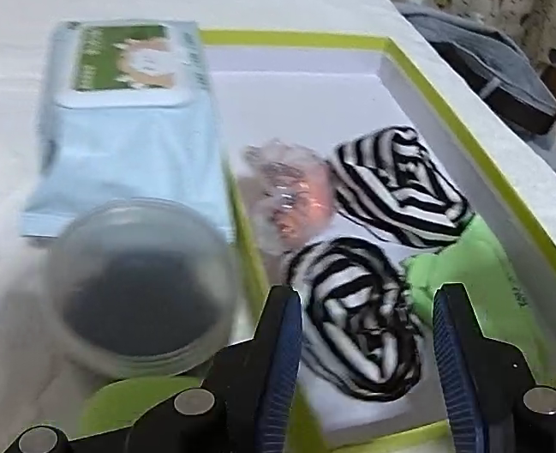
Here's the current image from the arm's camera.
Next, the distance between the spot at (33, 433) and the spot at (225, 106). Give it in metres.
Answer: 0.28 m
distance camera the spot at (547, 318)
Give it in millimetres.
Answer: 249 mm
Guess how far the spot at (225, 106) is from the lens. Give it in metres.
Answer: 0.33 m
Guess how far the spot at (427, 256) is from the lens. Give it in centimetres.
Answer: 26 cm
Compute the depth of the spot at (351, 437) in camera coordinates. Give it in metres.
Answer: 0.20 m
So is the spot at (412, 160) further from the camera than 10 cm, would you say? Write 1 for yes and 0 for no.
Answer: 1
